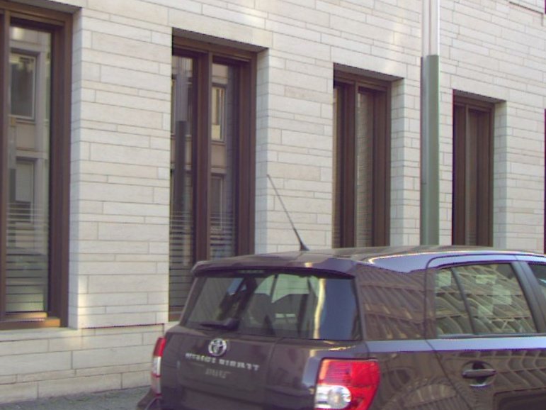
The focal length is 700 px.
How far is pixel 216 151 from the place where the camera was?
1031cm

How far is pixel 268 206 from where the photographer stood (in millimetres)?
8198

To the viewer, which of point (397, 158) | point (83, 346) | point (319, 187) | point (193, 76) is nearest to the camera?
point (83, 346)

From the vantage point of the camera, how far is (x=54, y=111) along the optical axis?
681 cm

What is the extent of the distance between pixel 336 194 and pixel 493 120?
133 inches

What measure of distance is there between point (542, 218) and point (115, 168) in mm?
8448

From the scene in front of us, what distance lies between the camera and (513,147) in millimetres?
11649

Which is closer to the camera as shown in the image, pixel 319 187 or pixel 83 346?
pixel 83 346

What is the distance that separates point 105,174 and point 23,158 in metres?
1.54

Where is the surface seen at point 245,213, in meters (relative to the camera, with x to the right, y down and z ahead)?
(-0.35, 0.09, 8.28)

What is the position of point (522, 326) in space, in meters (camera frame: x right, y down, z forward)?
(1.25, 0.60, 3.79)

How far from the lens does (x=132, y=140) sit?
6996mm

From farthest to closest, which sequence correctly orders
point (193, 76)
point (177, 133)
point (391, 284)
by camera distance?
point (177, 133)
point (193, 76)
point (391, 284)

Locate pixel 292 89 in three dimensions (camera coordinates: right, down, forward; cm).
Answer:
(21, -132, 852)

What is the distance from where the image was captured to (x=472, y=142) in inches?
460

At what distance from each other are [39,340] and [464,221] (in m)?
7.59

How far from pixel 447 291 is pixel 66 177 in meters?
4.37

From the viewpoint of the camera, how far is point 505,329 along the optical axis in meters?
3.59

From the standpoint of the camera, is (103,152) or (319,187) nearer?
(103,152)

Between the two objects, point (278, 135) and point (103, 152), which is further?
point (278, 135)

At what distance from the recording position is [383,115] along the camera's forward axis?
9.98m

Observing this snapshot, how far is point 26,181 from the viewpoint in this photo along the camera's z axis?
25.4ft

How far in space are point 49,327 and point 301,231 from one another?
11.0ft
